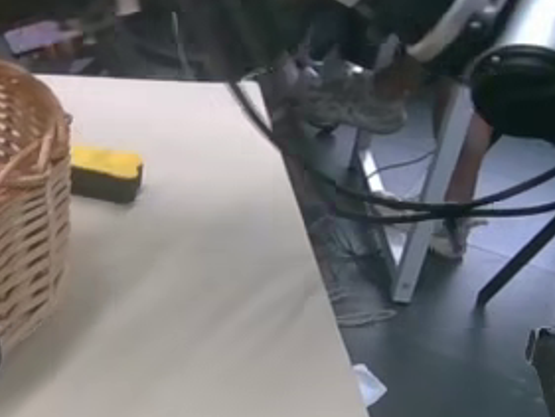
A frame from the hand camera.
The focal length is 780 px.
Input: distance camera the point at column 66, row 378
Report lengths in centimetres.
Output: 36.2 cm
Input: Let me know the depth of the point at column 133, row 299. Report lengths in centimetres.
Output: 42.6 cm
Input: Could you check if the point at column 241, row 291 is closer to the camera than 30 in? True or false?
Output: true
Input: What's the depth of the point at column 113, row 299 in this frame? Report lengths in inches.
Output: 16.7 in
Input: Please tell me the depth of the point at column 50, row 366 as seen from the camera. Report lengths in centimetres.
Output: 36.7 cm
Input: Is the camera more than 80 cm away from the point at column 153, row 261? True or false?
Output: false
